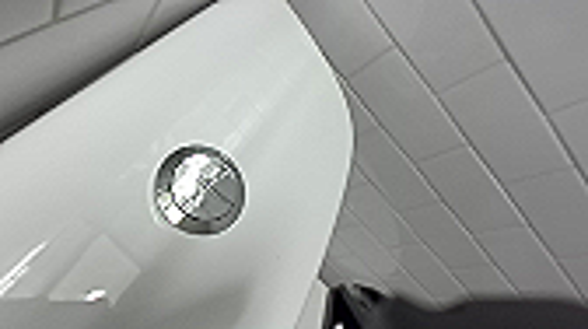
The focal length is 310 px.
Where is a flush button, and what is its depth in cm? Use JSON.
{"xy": [197, 180], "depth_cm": 20.7}
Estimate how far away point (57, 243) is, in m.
0.153
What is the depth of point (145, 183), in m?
0.186
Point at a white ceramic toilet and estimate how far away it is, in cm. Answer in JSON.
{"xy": [229, 89], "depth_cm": 24.9}
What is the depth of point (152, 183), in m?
0.188
